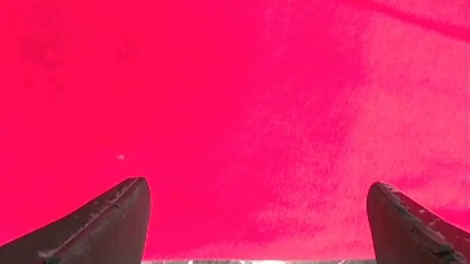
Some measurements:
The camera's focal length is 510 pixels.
Q: Along the gripper's pointing direction, would the red cloth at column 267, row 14 lie beyond a 40mm advance? Yes or no?
A: Yes.
